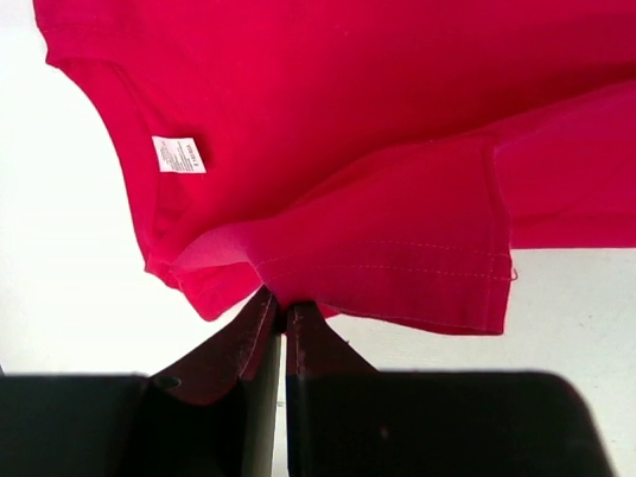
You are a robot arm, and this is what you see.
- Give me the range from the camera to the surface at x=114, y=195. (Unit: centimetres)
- Approximately 33.5 cm.
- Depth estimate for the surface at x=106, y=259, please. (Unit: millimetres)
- Roughly 365 mm.
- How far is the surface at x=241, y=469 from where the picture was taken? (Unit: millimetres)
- Its depth is about 89 mm.
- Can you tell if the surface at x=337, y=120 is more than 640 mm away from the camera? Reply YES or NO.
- NO
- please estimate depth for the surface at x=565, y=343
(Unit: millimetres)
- Close to 335 mm.
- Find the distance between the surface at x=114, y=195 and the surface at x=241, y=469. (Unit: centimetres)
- I get 29.1 cm.
